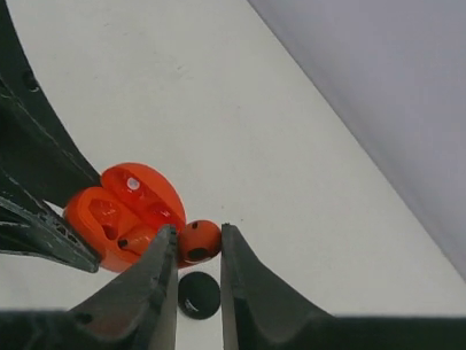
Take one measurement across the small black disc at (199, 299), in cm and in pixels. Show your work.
Actual size ≈ 4.8 cm
Endpoints: (199, 271), (199, 319)
Apparent size = 319 - 271 = 48 px
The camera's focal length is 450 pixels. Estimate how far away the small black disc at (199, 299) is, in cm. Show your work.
Depth = focal length × actual size / apparent size = 450 × 4.8 / 48 = 45.0 cm
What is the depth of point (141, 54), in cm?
60.1
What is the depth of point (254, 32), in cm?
73.9
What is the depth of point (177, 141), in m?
0.555
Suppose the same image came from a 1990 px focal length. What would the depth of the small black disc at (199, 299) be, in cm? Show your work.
Depth = focal length × actual size / apparent size = 1990 × 4.8 / 48 = 199.0 cm
